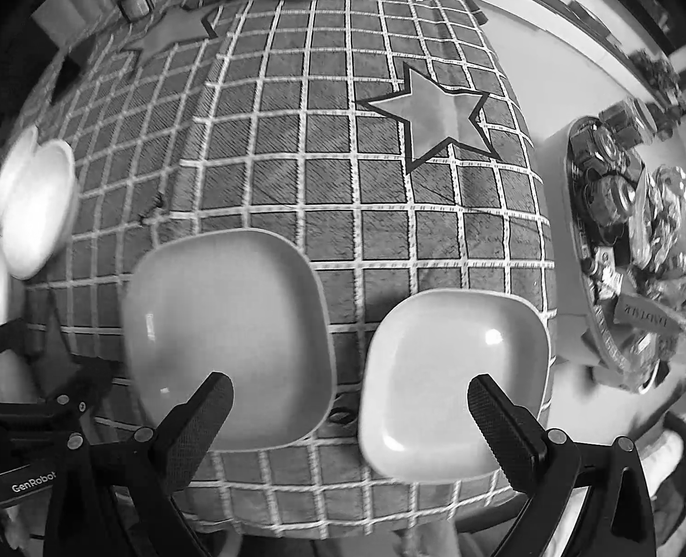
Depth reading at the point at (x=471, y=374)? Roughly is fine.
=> 7 in.
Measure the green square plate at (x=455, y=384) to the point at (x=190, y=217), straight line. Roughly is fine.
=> 9 in.
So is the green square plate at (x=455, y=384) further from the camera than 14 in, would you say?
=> Nope.
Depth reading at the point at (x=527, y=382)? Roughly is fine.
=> 7 in.
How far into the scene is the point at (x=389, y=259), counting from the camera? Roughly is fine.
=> 8 in.
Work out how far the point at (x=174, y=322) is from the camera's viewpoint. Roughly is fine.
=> 7 in.
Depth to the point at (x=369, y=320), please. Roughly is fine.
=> 7 in.
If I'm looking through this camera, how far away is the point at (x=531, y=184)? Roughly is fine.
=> 8 in.
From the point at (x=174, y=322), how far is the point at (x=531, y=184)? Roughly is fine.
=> 12 in.
